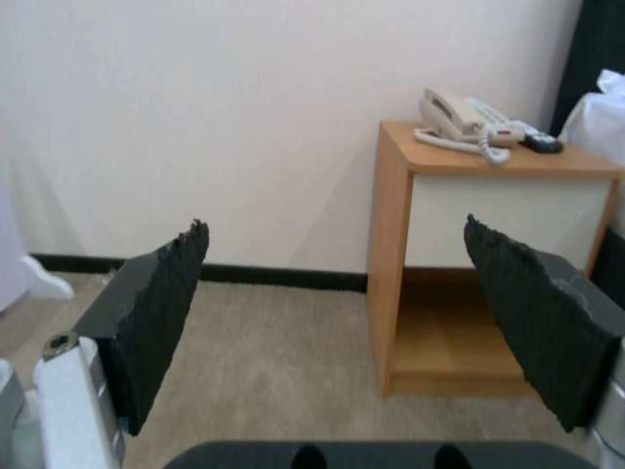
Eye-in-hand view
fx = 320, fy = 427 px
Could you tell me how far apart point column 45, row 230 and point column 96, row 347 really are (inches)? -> About 53.3 inches
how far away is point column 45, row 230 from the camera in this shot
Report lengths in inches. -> About 43.0 inches
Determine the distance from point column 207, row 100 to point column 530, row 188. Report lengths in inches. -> About 31.0 inches
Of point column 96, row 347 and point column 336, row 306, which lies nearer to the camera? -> Point column 96, row 347
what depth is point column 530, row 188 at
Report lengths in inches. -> About 22.2 inches
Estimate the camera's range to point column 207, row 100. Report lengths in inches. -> About 34.9 inches
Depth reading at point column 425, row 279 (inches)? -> About 38.4 inches
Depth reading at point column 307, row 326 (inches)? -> About 36.8 inches
